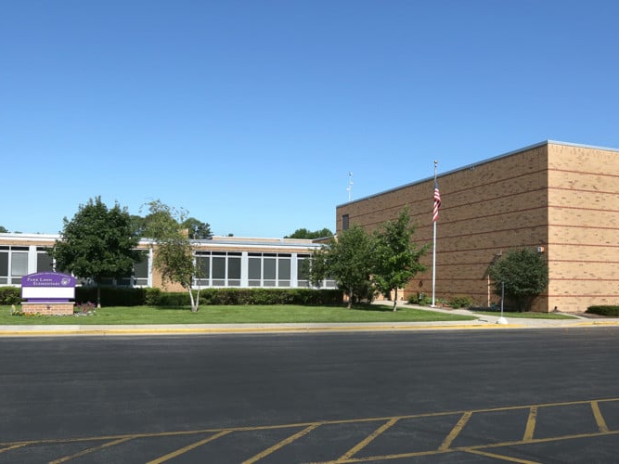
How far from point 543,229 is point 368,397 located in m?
27.5

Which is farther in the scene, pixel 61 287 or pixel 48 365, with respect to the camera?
pixel 61 287

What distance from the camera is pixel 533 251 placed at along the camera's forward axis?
35.5 meters

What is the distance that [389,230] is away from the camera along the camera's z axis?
3624cm

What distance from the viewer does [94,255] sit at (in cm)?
3468

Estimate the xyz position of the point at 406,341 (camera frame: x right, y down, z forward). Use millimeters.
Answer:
(3081, 3454, 21042)

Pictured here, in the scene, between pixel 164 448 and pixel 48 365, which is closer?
pixel 164 448

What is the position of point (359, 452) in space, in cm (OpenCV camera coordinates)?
(55, 242, 730)

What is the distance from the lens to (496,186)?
3986 centimetres

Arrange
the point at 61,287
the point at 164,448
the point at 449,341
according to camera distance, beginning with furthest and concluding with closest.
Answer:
the point at 61,287
the point at 449,341
the point at 164,448

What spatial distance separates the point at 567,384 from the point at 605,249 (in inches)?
1053

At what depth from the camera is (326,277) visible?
1602 inches

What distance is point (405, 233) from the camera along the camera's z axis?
35.5m

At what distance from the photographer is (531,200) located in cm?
3663

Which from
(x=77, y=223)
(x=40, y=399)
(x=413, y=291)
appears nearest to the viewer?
(x=40, y=399)

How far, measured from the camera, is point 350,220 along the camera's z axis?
6067 centimetres

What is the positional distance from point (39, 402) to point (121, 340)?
10.4m

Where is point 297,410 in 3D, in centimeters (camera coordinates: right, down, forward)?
(-18, 258, 956)

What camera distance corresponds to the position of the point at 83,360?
14865 millimetres

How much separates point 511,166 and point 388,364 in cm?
2639

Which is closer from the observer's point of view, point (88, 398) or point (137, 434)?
point (137, 434)

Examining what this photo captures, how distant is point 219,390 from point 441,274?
3554 centimetres

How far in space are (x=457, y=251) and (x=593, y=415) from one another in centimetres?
3415
